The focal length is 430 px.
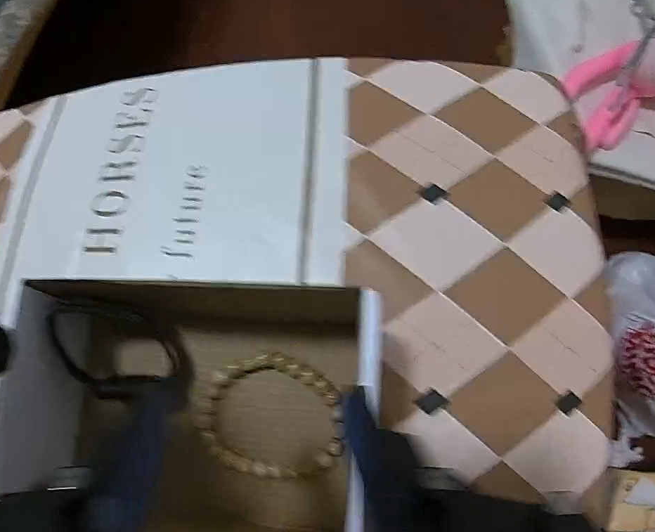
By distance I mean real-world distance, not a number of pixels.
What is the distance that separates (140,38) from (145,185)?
3.085 feet

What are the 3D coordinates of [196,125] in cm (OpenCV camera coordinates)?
(-9.0, -10.1, 28.6)

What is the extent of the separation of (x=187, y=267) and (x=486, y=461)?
20.7cm

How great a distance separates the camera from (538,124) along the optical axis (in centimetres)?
26.6

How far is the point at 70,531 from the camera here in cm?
5.9

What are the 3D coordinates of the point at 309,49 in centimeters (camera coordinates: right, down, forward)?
(-2.4, -48.1, 88.1)

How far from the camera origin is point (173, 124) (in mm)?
289

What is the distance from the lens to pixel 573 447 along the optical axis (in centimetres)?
20.2

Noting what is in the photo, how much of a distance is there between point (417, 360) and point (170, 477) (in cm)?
15.2

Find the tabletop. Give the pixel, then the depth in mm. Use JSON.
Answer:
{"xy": [465, 244], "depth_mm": 244}

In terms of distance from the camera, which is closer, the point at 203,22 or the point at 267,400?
the point at 267,400

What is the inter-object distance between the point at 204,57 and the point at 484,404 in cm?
95.8

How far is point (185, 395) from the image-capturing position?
226mm

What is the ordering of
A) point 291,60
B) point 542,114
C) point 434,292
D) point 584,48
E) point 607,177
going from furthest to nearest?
1. point 584,48
2. point 607,177
3. point 291,60
4. point 542,114
5. point 434,292

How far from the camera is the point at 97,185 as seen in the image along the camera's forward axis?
278 millimetres

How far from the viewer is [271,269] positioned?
0.25m

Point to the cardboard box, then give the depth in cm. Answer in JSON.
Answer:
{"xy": [365, 369], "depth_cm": 15.7}

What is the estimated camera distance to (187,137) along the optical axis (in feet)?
0.93

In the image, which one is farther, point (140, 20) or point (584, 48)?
point (140, 20)
